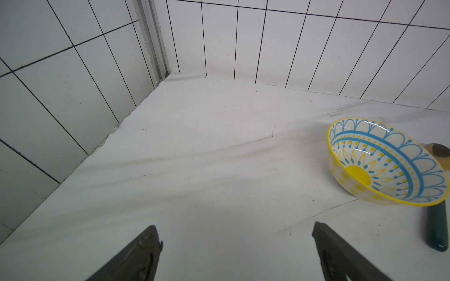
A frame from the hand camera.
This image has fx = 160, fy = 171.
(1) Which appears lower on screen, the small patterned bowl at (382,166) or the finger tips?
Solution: the finger tips
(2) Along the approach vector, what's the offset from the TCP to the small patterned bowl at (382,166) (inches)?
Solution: 4.5 inches
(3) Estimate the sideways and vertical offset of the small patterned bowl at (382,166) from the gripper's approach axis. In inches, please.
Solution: right 8.1 inches; down 1.5 inches
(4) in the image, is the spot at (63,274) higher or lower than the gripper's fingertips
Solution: lower
